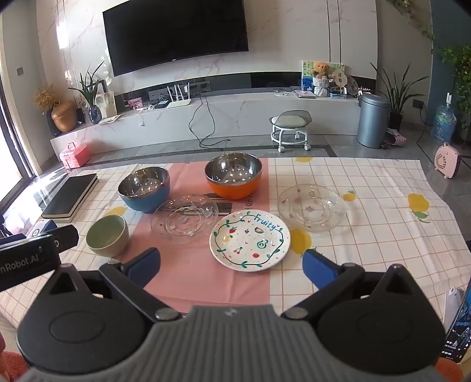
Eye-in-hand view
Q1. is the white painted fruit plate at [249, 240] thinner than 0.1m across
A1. No.

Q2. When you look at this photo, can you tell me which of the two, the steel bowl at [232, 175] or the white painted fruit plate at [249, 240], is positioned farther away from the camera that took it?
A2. steel bowl

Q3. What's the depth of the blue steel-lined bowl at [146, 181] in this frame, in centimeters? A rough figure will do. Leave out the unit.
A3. 52

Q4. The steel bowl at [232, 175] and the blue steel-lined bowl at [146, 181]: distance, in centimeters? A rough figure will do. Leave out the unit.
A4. 21

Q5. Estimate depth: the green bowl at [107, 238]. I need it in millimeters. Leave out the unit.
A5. 421

